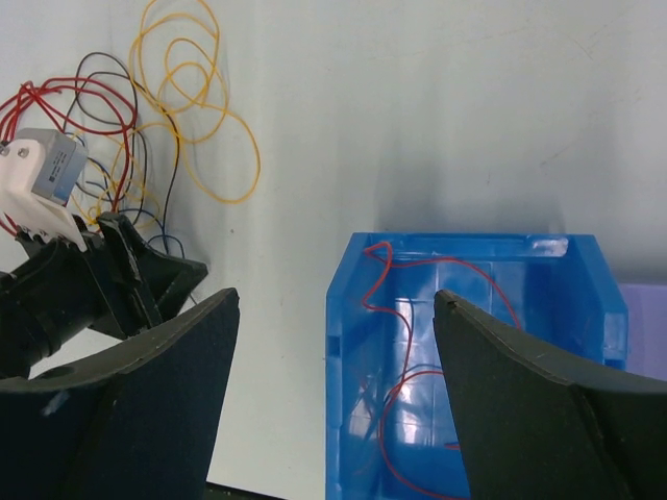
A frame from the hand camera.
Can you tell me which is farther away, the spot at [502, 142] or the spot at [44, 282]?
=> spot at [502, 142]
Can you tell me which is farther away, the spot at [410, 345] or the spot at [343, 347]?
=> spot at [410, 345]
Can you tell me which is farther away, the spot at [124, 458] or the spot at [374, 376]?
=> spot at [374, 376]
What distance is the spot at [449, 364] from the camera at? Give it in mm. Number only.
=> 130
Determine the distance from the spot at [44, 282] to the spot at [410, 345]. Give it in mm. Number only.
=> 260
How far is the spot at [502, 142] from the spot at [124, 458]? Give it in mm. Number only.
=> 311
